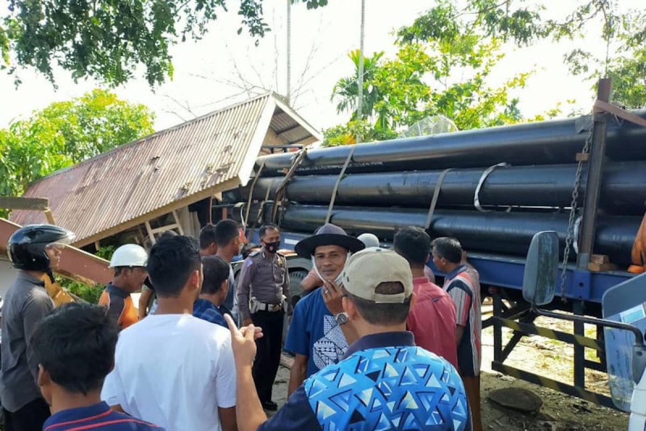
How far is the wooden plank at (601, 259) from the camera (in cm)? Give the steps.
Opposite edges: (591, 258), (609, 260)
Actual span ≈ 12.8 cm
Span in pixels = √((609 - 591)² + (260 - 258)²) = 18 px
Focal length ≈ 520 px
Distance = focal length × actual span / span in pixels = 520 × 12.8 / 18 = 369.8 cm
